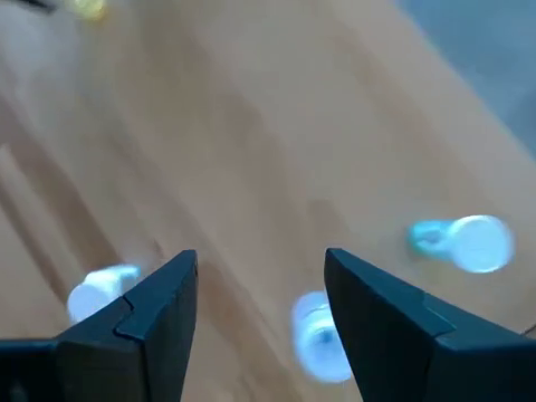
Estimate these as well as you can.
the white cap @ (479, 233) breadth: 28 millimeters.
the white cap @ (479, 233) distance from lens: 167 millimeters.
